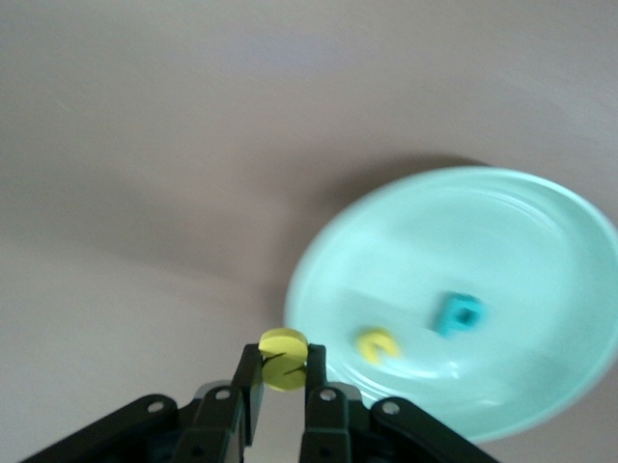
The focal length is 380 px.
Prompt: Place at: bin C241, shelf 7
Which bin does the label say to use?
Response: Bin C241

Prompt: What distance separates the surface at <235, 268> from the camera?
Response: 24.5 cm from the camera.

Prompt: Farther one, the surface at <308, 441> or the surface at <61, 304>?
Response: The surface at <61, 304> is the farther one.

Prompt: Let me know the depth of the surface at <547, 101>.
Response: Its depth is about 19.7 cm.

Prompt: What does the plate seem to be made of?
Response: Probably plastic

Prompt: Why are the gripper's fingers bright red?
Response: The gripper's fingers aren't red; they are black.

Prompt: Which object lies further away from the lens, the yellow letter at <283, 359> or the teal block at <458, 314>?
Response: Farther: the teal block

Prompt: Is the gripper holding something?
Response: Yes, it is

